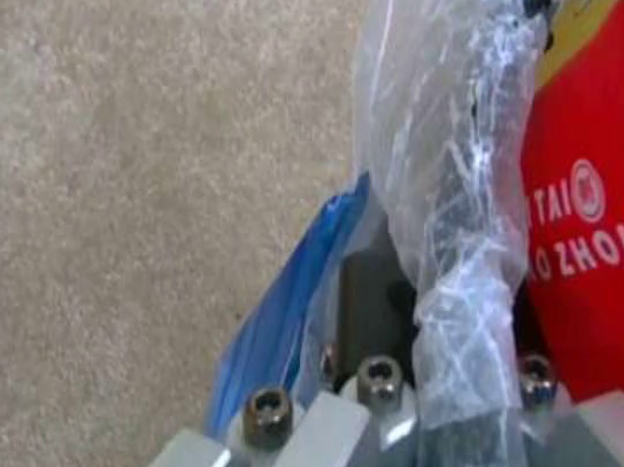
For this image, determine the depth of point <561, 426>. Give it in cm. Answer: 8.6 centimetres from the camera.
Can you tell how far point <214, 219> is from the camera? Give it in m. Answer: It's 0.462 metres away.
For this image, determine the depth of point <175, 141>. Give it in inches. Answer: Depth: 18.7 inches.
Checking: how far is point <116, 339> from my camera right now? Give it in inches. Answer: It's 16.0 inches away.
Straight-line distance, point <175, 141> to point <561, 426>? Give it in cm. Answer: Somewhere around 42.4 centimetres.
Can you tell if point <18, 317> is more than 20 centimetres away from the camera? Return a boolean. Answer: True
